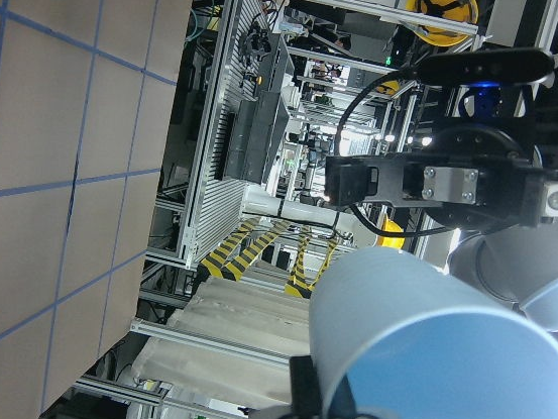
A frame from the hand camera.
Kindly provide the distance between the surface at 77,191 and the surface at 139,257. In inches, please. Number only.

18.8

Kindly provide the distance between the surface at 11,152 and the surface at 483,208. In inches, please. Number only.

25.5

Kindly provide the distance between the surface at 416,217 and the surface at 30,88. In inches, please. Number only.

23.0

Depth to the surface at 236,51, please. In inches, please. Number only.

77.5

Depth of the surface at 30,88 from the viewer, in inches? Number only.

26.9

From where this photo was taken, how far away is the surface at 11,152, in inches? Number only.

26.5

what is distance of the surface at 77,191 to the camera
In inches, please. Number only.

35.0

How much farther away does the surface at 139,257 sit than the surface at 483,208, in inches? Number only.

41.7

